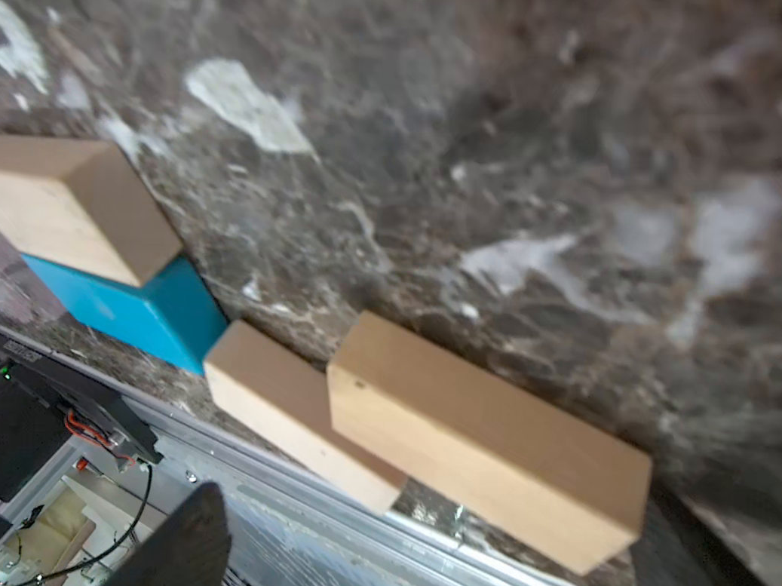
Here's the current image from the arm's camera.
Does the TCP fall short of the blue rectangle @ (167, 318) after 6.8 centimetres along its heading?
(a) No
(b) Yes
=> (a) No
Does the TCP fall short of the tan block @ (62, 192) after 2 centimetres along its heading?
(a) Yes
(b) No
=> (a) Yes
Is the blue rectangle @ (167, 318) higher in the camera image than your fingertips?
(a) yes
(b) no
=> (a) yes
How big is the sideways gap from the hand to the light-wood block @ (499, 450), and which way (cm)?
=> 1.2 centimetres to the right
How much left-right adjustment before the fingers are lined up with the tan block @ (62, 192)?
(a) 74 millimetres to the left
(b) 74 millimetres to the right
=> (a) 74 millimetres to the left
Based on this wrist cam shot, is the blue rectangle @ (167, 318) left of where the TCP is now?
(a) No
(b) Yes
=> (b) Yes
